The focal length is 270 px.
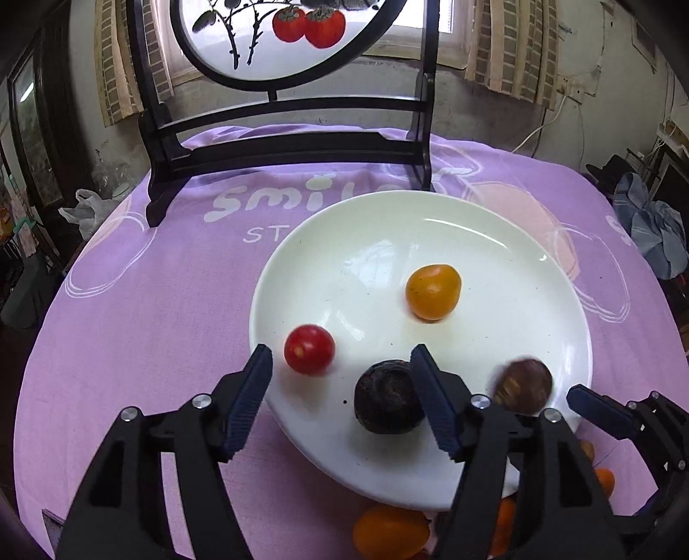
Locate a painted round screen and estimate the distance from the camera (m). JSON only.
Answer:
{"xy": [284, 142], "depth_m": 0.287}

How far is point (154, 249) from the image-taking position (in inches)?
9.59

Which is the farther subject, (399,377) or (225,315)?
(225,315)

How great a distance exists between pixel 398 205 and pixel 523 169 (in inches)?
11.09

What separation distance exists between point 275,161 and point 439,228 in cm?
21.1

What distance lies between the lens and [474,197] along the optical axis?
279 millimetres

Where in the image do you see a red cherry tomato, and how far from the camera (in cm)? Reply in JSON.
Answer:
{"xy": [308, 348], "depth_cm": 14.1}

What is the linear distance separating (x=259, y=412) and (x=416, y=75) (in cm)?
96.6

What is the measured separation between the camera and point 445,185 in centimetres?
30.7

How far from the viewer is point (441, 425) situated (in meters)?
0.08

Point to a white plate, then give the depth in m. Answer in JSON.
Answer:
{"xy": [495, 241], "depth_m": 0.222}

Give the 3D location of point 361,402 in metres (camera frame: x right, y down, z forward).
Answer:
(0.011, 0.062, 0.129)

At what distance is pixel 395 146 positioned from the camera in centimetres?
28.0

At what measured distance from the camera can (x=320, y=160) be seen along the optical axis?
29.8cm

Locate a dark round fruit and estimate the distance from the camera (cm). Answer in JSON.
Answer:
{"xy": [387, 395], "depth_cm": 12.8}

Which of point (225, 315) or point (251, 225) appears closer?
point (225, 315)

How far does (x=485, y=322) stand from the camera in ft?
0.60

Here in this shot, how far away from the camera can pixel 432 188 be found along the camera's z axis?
0.929 ft

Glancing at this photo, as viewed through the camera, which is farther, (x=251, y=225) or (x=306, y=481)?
(x=251, y=225)

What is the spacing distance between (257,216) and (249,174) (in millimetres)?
100

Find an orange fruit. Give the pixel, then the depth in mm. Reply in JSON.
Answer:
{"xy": [432, 292], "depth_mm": 161}

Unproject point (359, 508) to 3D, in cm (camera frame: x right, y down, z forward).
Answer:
(1.1, 13.0, 11.2)

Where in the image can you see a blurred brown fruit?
(523, 385)
